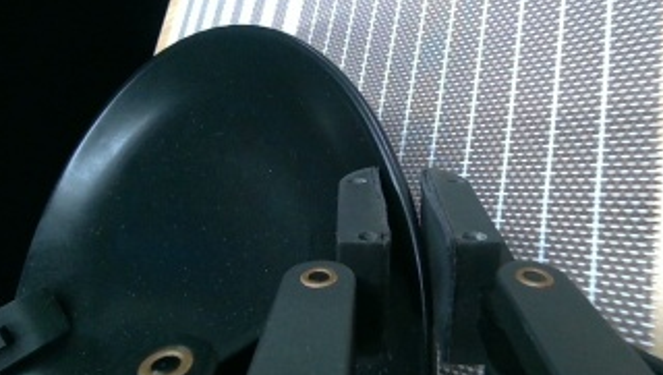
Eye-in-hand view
distance camera to the plate at pixel (195,233): 19.2 cm
Euclidean the plate at pixel (195,233)–the point at (434,193): 12.9 cm
distance camera to the point at (154,224): 20.5 cm
dist the point at (189,67) to the point at (154,224): 7.1 cm
additional distance the point at (245,278) beyond the point at (597,189): 6.3 cm
additional distance the point at (3,353) beyond the point at (434,193): 10.3 cm
camera-to-point at (266,156) distance: 17.5 cm
